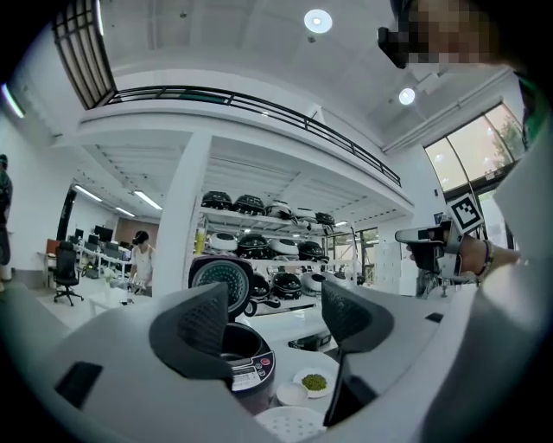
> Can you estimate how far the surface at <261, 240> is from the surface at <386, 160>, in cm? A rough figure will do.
Around 563 cm.
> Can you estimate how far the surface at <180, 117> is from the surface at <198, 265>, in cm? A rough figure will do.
Around 170 cm.
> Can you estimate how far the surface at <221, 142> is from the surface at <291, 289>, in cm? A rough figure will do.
Around 179 cm.
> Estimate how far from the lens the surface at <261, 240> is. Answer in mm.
Around 1302 mm.
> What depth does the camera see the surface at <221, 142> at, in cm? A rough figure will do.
Around 128 cm.
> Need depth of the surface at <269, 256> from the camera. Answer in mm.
Around 1298 mm.
